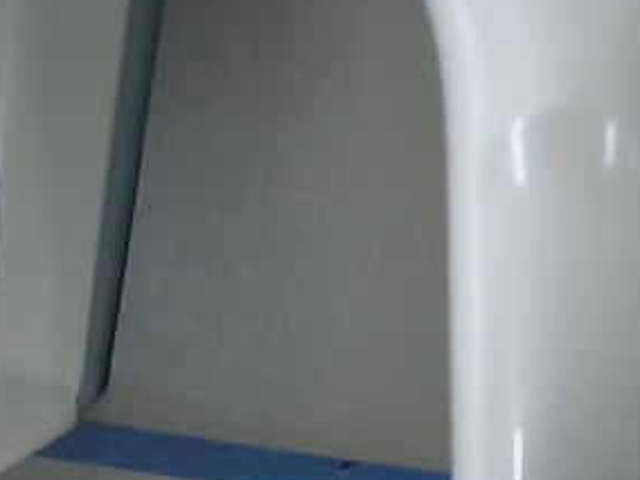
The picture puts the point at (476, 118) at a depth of 11.1 centimeters.
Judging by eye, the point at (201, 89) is 17.9 centimeters from the camera.
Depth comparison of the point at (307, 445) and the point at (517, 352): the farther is the point at (307, 445).
